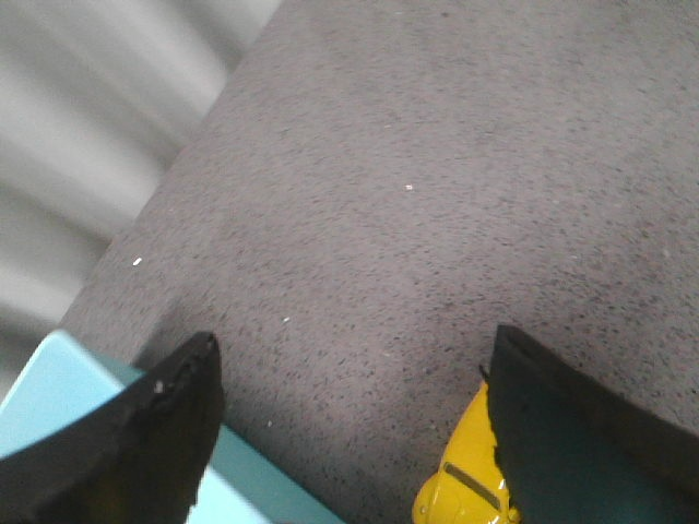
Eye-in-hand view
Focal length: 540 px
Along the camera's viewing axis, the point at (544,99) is thirty-six centimetres out.
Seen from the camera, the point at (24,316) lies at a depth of forty-nine centimetres.
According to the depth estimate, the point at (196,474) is ten centimetres from the camera.
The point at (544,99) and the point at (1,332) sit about forty-eight centimetres from each other.
